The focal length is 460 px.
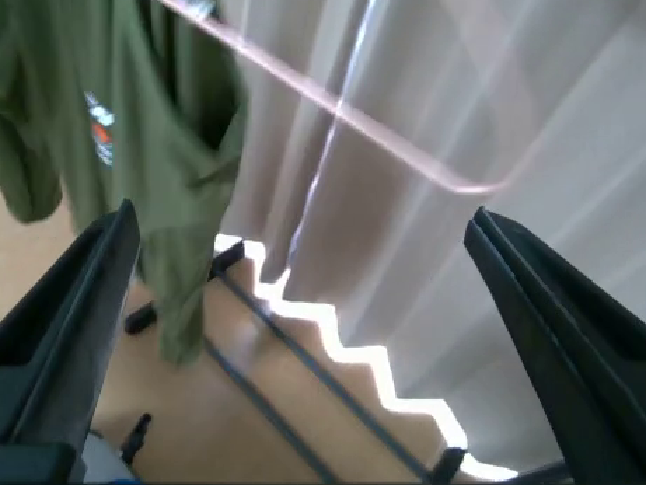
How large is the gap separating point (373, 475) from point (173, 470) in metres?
0.429

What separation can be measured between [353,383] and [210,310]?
1.277ft

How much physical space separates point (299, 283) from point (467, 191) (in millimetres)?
594

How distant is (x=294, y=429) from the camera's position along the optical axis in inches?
39.87

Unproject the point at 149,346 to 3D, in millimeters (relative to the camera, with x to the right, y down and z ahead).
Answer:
(-414, 249, 1043)

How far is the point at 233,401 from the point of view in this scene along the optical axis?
3.328 feet

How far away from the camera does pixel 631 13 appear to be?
0.478m

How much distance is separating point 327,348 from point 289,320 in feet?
0.380

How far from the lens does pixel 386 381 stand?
1.106 metres

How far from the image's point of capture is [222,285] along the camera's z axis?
1159mm

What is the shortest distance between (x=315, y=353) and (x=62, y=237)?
2.412 feet

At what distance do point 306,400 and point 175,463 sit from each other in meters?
0.314

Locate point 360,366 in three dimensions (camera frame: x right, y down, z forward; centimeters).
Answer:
(8.8, 29.9, 111.1)

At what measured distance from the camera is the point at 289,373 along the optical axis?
3.525 feet

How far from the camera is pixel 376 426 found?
1043mm

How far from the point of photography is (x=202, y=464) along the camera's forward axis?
3.061 ft

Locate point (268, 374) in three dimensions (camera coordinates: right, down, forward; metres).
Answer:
(-0.130, 0.312, 1.063)

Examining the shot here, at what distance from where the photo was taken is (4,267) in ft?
3.494
